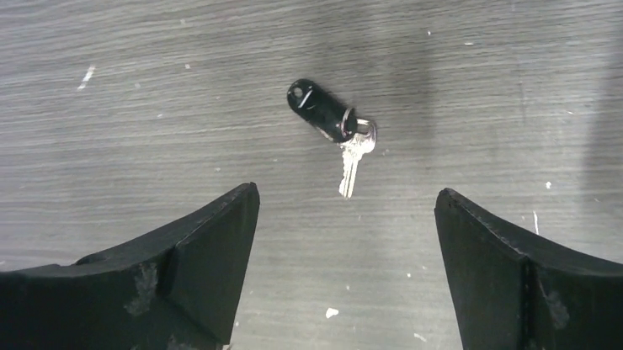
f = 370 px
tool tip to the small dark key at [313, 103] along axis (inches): 3.1
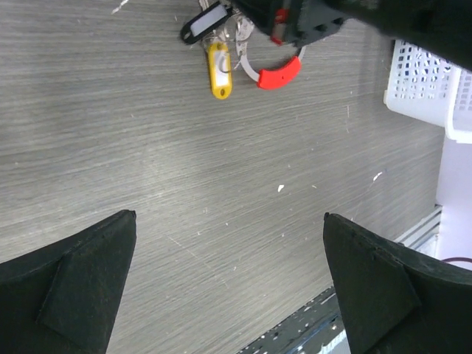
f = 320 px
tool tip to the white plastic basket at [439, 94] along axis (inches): 9.9
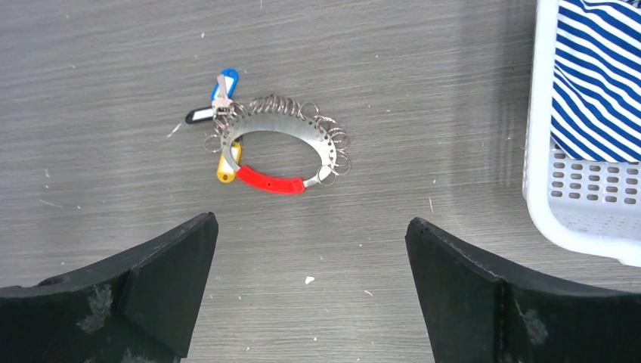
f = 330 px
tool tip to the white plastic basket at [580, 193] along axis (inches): 4.5
